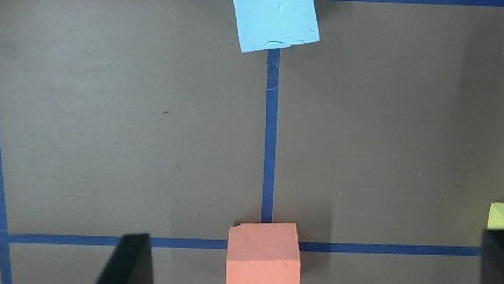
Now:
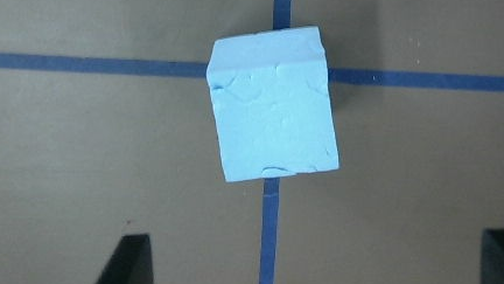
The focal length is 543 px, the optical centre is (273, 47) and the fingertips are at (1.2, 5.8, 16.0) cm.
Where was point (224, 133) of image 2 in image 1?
[240, 17]
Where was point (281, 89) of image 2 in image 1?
out of view
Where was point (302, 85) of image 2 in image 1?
out of view
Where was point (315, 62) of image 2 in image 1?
out of view
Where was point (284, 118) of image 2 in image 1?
[281, 4]
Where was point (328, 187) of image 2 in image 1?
[315, 81]
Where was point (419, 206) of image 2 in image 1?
[383, 96]
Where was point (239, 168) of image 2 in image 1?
[251, 41]
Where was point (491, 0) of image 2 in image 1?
out of view
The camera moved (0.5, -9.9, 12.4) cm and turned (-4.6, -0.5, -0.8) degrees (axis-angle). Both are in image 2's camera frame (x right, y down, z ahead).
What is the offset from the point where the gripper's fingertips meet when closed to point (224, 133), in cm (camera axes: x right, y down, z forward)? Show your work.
Match in image 1: (240, 17)
Lens distortion: small
Without the rotation = (240, 17) rotated by (4.6, 0.5, 0.8) degrees = (245, -27)
Disparity in y = -27 − 133 = -160 px
Pixels from centre = -27 − 47 = -74 px
Depth = (focal length × move down − pixels from centre × move ahead) / disparity = (543 × (-9.9) − (-74) × 12.4) / (-160) = (-5375.7 − (-917.6)) / (-160) = -4458.1 / (-160) = 27.9 cm
Right of the camera = (x − centre x) × depth / focal length = (224 − 273) × 27.9 / 543 = -2.5 cm
Down from the camera = (y − centre y) × depth / focal length = (133 − 47) × 27.9 / 543 = 4.4 cm
Offset = (right, down, depth) − fingertips = (-2.5, 4.4, 27.9) − (1.2, 5.8, 16.0) = (-3.7, -1.4, 11.9) cm
Would closing now pinch that exact spot? no
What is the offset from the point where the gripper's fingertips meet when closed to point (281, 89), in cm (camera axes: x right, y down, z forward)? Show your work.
Match in image 1: out of view, so can't triangulate
Estimated depth ≈ 26.7 cm
Right of the camera = (x − centre x) × depth / focal length = (281 − 273) × 26.7 / 543 = 0.4 cm
Down from the camera = (y − centre y) × depth / focal length = (89 − 47) × 26.7 / 543 = 2.1 cm
Offset = (right, down, depth) − fingertips = (0.4, 2.1, 26.7) − (1.2, 5.8, 16.0) = (-0.8, -3.7, 10.7) cm
Would closing now pinch that exact spot? no
